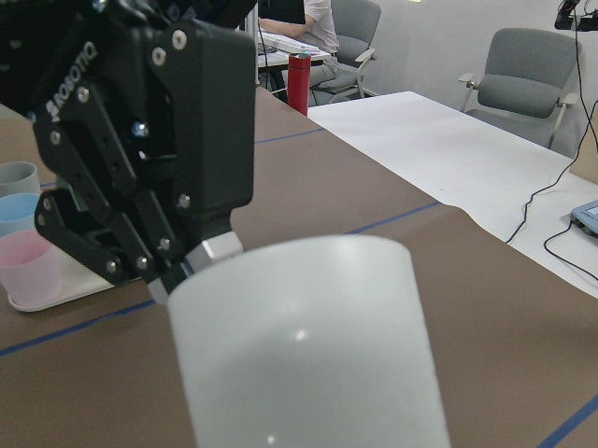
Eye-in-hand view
Depth reading at pixel (249, 93) in inches? Format: JSON -> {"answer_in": 6.6}
For this image, determine the depth of pixel (438, 125). In inches, please. Format: JSON -> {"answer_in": 57.0}
Which is closest to the camera between pixel (536, 195) and pixel (126, 231)? Format: JSON -> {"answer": "pixel (126, 231)"}
Find the depth of pixel (163, 192). In inches, please. Format: JSON -> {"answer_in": 7.0}
How far does pixel (15, 35) lie from the point of view of this shot in inches? Format: JSON -> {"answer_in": 6.7}
In this picture, how far from the camera is pixel (47, 227) in inches? Format: JSON -> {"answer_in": 8.3}
Give the 3D distance separating pixel (438, 125) and pixel (15, 35). In inches, please. Format: JSON -> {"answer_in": 56.1}
how far between pixel (126, 231) and pixel (536, 195)
In inches, please. Format: JSON -> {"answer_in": 44.4}
